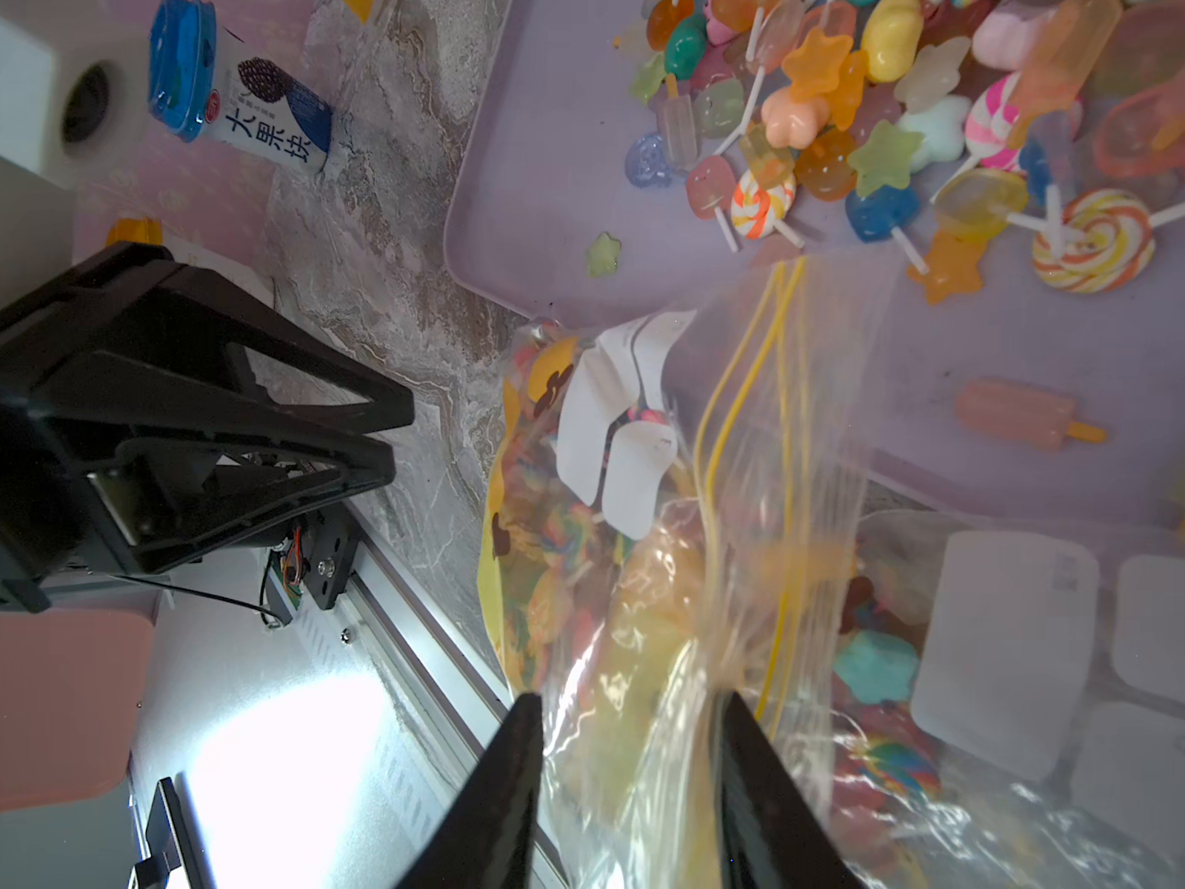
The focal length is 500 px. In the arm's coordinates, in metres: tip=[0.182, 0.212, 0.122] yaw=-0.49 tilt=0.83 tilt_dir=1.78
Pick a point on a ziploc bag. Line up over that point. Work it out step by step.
Ziploc bag: at (1105, 738)
Spot straight below the gripper: (794, 622)
Gap right in the picture ≈ 0.078 m
Gap up in the picture ≈ -0.007 m
Picture right, in the arm's axes = (cos(yaw), sin(yaw)) = (cos(-0.49), sin(-0.49)) = (0.882, -0.471)
Picture up, in the arm's axes = (-sin(yaw), cos(yaw)) = (0.471, 0.882)
Move = gap right · picture right + gap up · picture up = 0.078 · (0.882, -0.471) + (-0.007) · (0.471, 0.882) = (0.065, -0.043) m
New position = tip + move = (0.182, 0.212) + (0.065, -0.043) = (0.247, 0.169) m
Length of the move = √(0.065² + (-0.043)²) = 0.078 m
Already lined up (within 0.02 m)? 0.078 ≥ 0.02, so no
